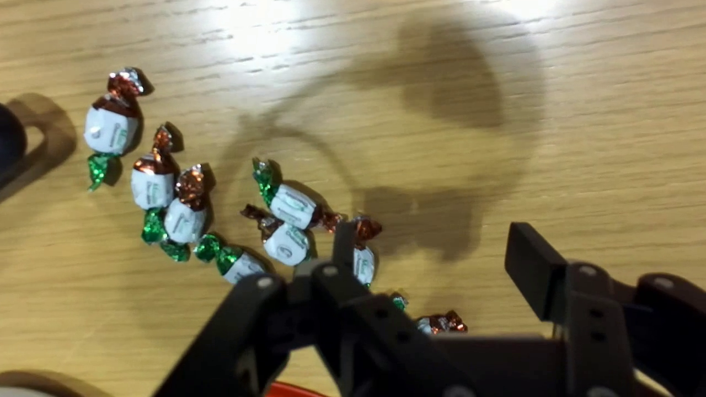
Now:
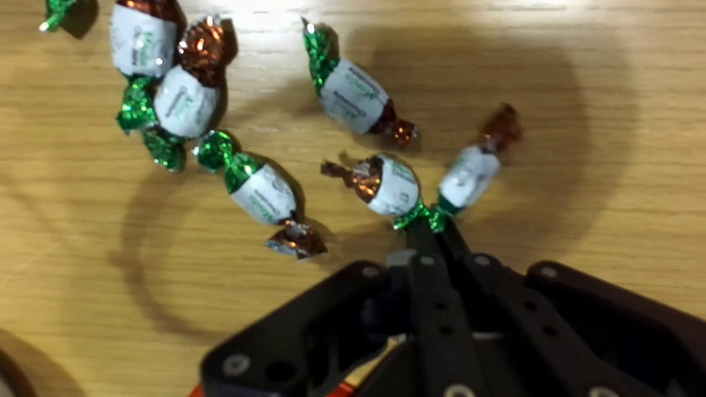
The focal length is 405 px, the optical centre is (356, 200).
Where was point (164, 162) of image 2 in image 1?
[176, 258]
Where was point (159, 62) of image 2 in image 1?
[164, 198]
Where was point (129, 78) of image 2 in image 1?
[146, 210]
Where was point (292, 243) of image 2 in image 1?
hidden
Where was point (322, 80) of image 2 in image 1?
[269, 201]
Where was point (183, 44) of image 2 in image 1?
[178, 184]
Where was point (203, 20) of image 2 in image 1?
[189, 170]
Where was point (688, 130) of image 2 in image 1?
[533, 200]
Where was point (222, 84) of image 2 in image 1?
[208, 204]
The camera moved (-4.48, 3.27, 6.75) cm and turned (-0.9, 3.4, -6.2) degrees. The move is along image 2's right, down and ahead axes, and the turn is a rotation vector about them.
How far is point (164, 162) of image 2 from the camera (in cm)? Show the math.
Match in image 1: (176, 258)
Lens distortion: small
Corrected for the turn = (176, 258) rotated by (0.9, -3.4, 6.2) degrees = (142, 232)
Parallax in y = 232 − 162 = 70 px
Pixels from centre = 232 − 200 = 32 px
Depth = (focal length × move down − pixels from centre × move ahead) / parallax = (405 × 3.27 − 32 × 6.75) / 70 = (1324.35 − 216) / 70 = 1108.35 / 70 = 15.8 cm
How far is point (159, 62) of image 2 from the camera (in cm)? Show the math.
Match in image 1: (164, 198)
Lens distortion: small
Corrected for the turn = (164, 198) rotated by (0.9, -3.4, 6.2) degrees = (135, 169)
Parallax in y = 169 − 62 = 107 px
Pixels from centre = 169 − 200 = -31 px
Depth = (focal length × move down − pixels from centre × move ahead) / parallax = (405 × 3.27 − (-31) × 6.75) / 107 = (1324.35 − (-209.25)) / 107 = 1533.6 / 107 = 14.3 cm
